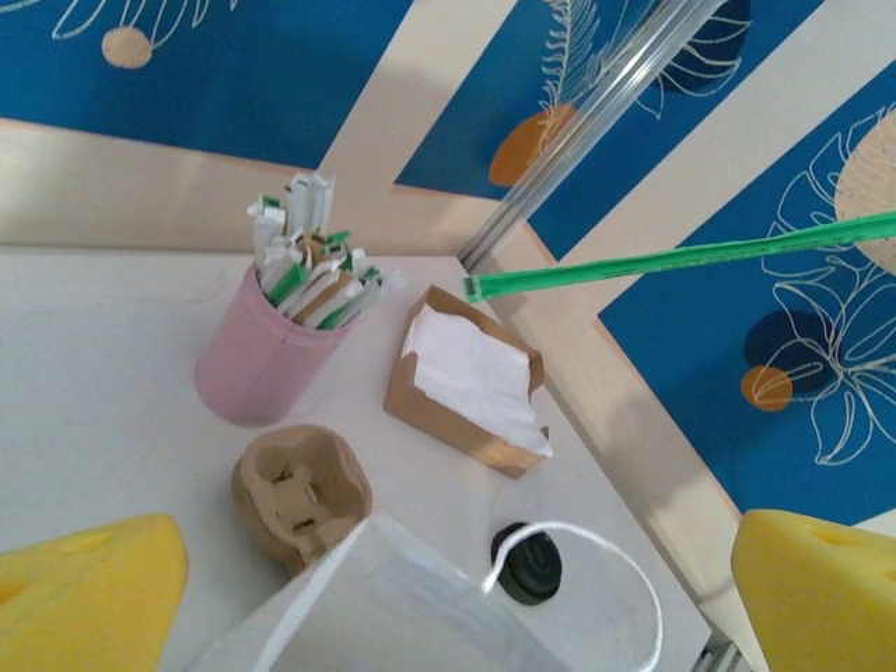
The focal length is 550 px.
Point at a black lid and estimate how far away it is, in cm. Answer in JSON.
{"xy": [534, 567], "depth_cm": 60.5}
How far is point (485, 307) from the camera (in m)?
0.960
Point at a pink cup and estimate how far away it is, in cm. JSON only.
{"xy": [259, 363], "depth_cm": 47.6}
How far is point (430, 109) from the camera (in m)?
0.671
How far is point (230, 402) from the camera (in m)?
0.514
